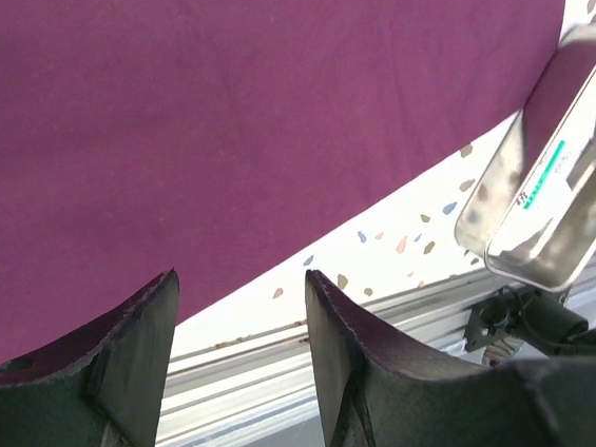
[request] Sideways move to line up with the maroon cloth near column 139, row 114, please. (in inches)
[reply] left by 2.3
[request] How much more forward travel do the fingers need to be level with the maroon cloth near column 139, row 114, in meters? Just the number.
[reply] 0.102
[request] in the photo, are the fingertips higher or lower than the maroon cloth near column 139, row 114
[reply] lower
